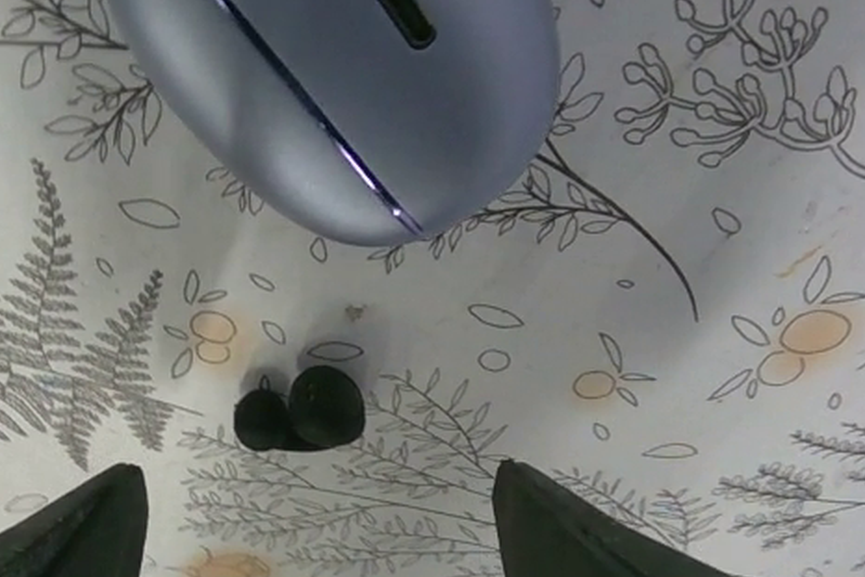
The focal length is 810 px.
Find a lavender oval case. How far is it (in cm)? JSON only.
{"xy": [346, 41], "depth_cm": 9.3}
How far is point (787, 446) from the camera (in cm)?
17.7
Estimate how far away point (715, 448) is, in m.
0.178
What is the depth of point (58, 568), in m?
0.100
